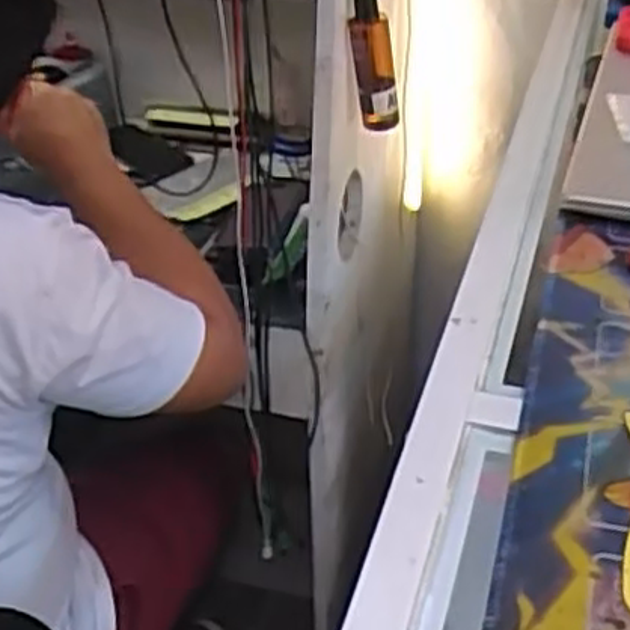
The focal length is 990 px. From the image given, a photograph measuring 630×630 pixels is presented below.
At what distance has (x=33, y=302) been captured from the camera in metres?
0.80

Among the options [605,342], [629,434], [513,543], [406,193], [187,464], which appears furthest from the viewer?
[406,193]

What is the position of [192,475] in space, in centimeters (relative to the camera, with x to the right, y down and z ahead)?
(-15.3, 20.3, 124.5)

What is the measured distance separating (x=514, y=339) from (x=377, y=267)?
760 millimetres

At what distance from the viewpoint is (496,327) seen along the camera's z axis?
0.56m

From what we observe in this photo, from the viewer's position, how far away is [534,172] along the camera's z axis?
70.9 cm

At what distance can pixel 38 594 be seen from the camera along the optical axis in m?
0.97

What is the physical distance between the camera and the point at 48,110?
3.282 ft

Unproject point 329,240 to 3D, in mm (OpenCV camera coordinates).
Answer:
(16, -76, 1028)

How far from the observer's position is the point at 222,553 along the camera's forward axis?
1319mm

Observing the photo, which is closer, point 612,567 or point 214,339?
point 612,567

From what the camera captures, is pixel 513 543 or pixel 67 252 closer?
pixel 513 543

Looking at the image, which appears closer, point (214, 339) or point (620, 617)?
point (620, 617)

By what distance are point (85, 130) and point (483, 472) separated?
67.8 cm

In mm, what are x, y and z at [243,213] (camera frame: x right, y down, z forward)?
(-84, -121, 1197)

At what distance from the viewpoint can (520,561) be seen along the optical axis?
0.42 m

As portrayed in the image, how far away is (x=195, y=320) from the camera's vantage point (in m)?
0.93

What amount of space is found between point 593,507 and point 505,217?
266 millimetres

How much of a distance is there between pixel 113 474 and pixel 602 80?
0.77 metres

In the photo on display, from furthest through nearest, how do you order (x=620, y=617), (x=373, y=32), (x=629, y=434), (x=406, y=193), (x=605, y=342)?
(x=406, y=193) > (x=373, y=32) > (x=605, y=342) > (x=629, y=434) > (x=620, y=617)

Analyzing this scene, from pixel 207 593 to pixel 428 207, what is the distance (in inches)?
25.54

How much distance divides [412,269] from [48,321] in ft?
2.73

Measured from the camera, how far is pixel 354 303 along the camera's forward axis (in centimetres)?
117.6
